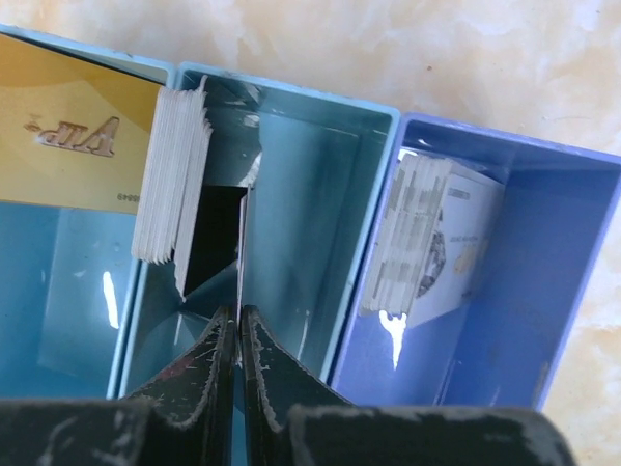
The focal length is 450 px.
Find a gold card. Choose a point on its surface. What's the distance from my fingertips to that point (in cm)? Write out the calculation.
Where the fingertips would meet: at (239, 314), depth ≈ 14.9 cm
Gold card: at (59, 111), depth ≈ 16.2 cm
Ahead = object depth - fingertip depth = 16.2 - 14.9 = 1.3 cm
Right of the fingertips ≈ -6.6 cm
Down from the fingertips ≈ -7.1 cm
Total distance = sqrt(ahead^2 + right^2 + down^2) = sqrt(1.3^2 + (-6.6)^2 + (-7.1)^2) = 9.8 cm
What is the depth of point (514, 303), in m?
0.183
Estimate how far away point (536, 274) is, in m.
0.172
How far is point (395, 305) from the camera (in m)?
0.153
